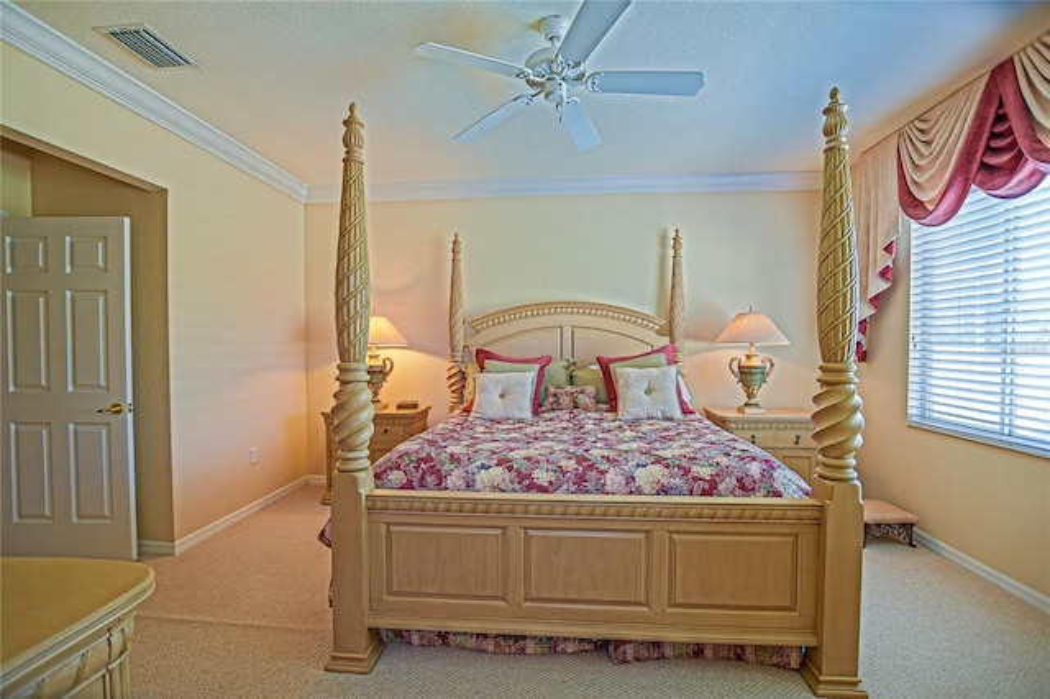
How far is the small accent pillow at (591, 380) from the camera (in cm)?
399.3
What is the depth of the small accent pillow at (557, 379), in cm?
401.6
